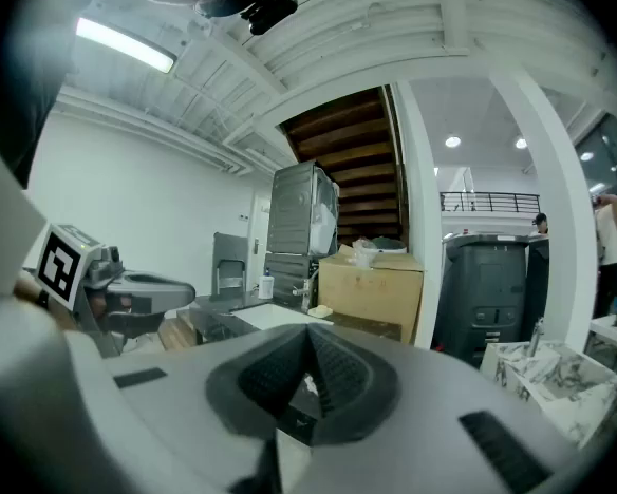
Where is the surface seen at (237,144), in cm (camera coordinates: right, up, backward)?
(-112.5, 162.6, -212.5)

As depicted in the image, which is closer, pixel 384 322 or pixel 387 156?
pixel 384 322

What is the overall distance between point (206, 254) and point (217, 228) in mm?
474

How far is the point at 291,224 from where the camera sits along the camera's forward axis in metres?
1.36

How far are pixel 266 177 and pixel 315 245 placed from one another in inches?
100.80

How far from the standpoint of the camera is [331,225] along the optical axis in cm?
149.0

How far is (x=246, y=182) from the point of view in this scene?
290.6cm

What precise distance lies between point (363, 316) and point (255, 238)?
9.016 ft

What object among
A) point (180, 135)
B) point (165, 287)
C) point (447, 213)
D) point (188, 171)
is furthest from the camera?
point (447, 213)

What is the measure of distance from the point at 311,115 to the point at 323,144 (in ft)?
1.29

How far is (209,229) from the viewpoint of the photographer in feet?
7.63

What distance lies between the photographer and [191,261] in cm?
207.5

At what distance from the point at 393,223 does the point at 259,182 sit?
2716mm

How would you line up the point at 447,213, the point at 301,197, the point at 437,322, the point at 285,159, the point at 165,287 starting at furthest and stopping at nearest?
the point at 447,213, the point at 285,159, the point at 301,197, the point at 437,322, the point at 165,287

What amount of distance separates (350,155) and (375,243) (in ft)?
3.80

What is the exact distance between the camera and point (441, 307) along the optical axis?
88.6cm

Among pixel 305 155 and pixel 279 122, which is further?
pixel 305 155

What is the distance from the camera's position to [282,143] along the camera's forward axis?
1947mm

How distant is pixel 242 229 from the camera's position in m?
2.86

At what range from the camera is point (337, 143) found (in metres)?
1.75

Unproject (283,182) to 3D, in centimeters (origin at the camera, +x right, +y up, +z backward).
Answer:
(-23.9, 62.8, -146.2)

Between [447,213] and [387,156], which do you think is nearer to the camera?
[387,156]

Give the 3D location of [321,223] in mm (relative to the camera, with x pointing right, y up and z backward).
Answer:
(115, 206, -1364)
